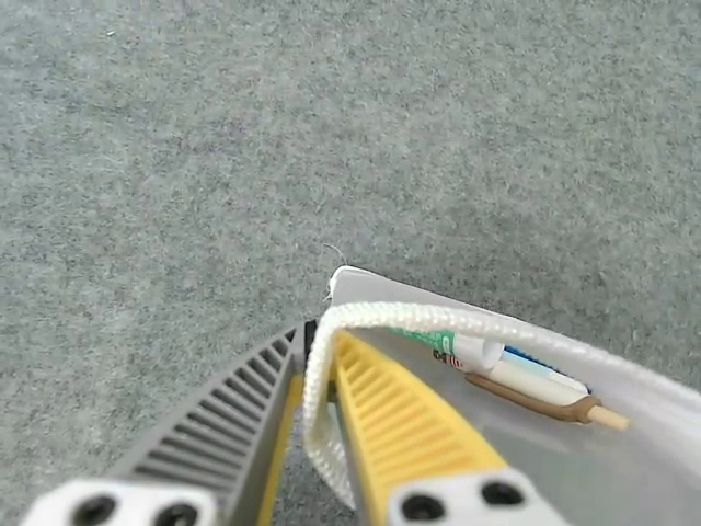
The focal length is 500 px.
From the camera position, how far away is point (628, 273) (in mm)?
348

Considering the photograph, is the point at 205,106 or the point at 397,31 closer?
the point at 205,106

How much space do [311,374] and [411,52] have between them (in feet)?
0.961

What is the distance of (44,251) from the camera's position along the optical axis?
27.8cm

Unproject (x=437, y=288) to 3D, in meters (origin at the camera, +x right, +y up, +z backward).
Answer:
(0.064, -0.021, -0.318)

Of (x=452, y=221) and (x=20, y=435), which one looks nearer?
(x=20, y=435)

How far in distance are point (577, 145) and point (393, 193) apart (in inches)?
5.75

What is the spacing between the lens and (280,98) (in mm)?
322

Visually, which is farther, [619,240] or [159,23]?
[619,240]

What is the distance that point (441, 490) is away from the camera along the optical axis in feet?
0.239

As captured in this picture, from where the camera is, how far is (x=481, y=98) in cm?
35.3

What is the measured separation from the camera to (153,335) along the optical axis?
0.280 meters

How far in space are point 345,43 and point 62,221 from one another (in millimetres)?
211

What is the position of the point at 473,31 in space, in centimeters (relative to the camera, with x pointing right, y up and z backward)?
(9.8, 16.3, -36.2)

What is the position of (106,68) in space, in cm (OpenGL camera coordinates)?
(-14.0, 11.4, -30.4)

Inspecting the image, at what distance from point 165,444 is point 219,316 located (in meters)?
0.206

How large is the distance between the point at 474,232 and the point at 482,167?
47mm

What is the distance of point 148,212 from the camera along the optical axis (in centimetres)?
29.2

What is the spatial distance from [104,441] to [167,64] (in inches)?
8.79

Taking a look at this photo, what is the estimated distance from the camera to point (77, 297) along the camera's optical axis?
0.906ft

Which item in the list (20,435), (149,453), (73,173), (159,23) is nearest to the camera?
(149,453)

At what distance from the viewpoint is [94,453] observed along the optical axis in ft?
0.864

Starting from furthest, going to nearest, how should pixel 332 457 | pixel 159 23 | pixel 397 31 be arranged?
pixel 397 31, pixel 159 23, pixel 332 457
